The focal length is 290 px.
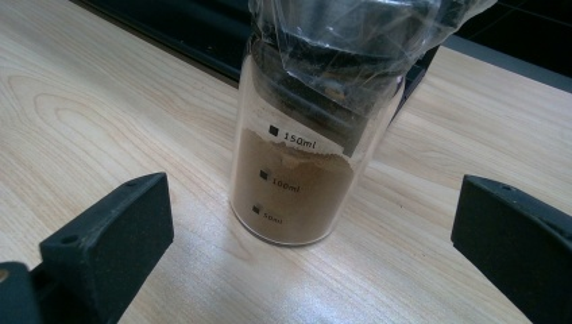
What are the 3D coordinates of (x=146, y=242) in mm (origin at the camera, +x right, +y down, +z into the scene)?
(-34, 20, 72)

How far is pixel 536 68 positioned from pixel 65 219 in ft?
4.494

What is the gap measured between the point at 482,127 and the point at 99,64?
0.882 ft

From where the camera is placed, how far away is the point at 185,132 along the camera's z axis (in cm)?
15.3

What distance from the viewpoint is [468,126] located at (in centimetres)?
21.4

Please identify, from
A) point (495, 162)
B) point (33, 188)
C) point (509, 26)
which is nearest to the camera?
point (33, 188)

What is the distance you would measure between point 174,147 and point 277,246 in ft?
0.233

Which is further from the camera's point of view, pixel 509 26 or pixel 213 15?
pixel 509 26

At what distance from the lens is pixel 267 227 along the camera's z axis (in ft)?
0.354

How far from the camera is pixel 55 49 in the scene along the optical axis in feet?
0.617

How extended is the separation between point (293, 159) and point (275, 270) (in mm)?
46

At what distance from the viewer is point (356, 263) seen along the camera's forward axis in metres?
0.116

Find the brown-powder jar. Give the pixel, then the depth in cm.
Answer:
(304, 168), 8.7 cm

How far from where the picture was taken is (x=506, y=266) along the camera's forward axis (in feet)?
0.228

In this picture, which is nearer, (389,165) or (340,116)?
(340,116)

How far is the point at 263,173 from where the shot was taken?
0.093m

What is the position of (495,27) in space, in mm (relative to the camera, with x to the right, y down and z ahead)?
(751, -479, 1039)

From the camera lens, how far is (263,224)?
10.8 cm
